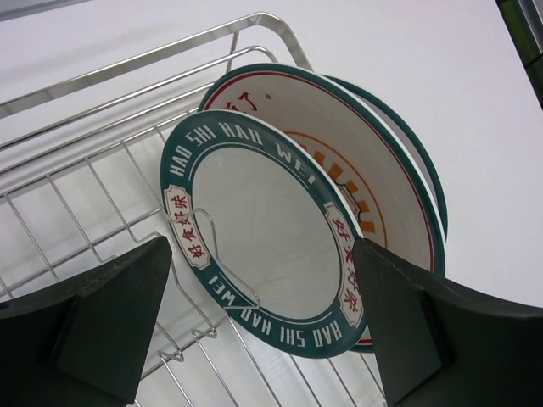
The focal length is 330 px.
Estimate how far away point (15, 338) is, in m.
0.061
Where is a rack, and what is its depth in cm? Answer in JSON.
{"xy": [80, 197], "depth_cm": 27.0}
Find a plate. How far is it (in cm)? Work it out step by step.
Pixel: (287, 228)
Edges: (179, 124), (355, 342)
Size in the image = sqrt((355 - 179)**2 + (342 - 124)**2) = 280 px
True size ~ 17.0 cm
Depth = focal length * true size / size in the image = 330 * 17.0 / 280 = 20.0 cm
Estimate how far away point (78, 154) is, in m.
0.273
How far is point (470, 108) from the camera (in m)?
0.438
